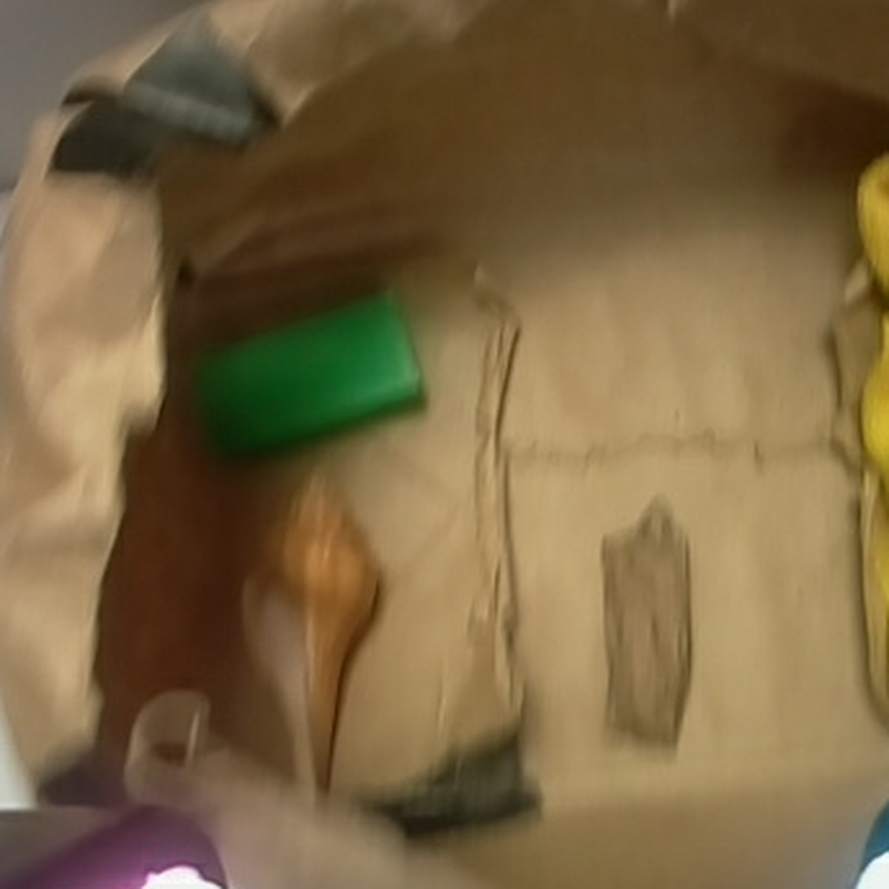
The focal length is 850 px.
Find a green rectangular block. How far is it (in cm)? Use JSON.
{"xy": [313, 374], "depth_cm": 24.2}
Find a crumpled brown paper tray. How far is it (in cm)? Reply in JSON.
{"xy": [19, 452], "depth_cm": 14.4}
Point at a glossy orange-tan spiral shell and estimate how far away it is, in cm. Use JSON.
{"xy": [320, 601], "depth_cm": 22.7}
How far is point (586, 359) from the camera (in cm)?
25.6
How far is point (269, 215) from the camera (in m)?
0.242
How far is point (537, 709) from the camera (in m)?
0.245
